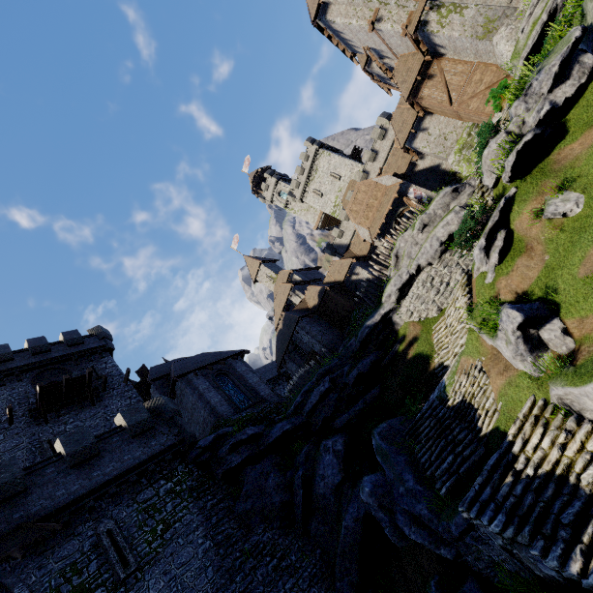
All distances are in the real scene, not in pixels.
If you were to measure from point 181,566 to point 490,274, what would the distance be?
1879 cm

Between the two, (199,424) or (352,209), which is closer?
(199,424)

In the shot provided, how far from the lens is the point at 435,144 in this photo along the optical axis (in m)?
26.3

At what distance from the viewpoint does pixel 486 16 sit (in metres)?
18.1

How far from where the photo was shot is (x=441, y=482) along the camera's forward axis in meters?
11.0

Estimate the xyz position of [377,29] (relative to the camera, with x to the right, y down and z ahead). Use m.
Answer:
(6.03, -19.79, 22.65)

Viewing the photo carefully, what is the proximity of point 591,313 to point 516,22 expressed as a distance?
18.6m

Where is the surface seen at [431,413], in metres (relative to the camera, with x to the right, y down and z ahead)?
(6.05, 5.22, 13.82)

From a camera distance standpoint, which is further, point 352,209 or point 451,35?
point 352,209

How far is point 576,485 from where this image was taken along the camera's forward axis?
724 centimetres

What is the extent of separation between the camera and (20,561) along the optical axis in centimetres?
1280

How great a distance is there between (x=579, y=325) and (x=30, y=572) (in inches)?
855

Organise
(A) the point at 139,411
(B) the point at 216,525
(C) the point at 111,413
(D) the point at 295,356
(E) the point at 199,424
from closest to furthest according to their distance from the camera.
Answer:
(B) the point at 216,525, (A) the point at 139,411, (E) the point at 199,424, (C) the point at 111,413, (D) the point at 295,356

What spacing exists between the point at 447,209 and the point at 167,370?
25.8 meters

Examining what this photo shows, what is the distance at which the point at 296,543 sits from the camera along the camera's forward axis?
16012 millimetres

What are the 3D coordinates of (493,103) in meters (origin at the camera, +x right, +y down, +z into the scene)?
(12.66, -12.36, 19.58)

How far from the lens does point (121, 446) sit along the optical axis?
1755 cm

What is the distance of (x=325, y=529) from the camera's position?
1631cm

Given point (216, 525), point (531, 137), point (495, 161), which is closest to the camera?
point (531, 137)

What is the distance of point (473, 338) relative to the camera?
41.5ft

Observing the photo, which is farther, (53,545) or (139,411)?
(139,411)

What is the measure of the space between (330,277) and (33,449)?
95.9 feet

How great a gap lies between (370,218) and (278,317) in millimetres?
17456
